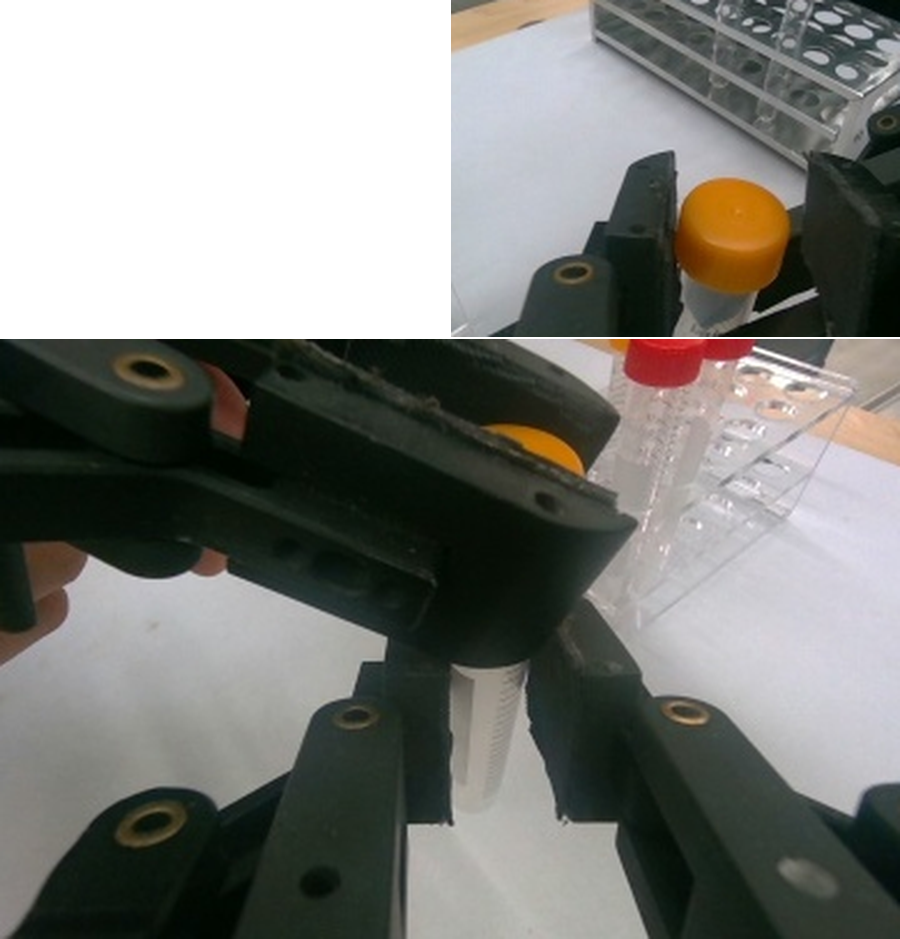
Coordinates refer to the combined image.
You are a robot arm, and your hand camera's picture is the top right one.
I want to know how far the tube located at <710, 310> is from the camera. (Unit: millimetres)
98 mm
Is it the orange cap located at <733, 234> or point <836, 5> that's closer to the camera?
The orange cap located at <733, 234>
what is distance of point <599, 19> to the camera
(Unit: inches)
16.4 in
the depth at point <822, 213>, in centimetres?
9.0 cm
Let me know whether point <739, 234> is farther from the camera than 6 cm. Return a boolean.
True
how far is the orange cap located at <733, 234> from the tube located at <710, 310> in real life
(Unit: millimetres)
19 mm
